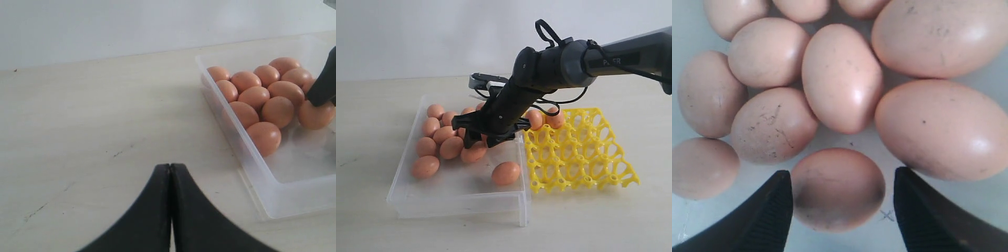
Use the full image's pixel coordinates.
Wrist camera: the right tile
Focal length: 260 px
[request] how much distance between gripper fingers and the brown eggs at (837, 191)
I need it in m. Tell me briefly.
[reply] Around 0.009 m, I'd say.
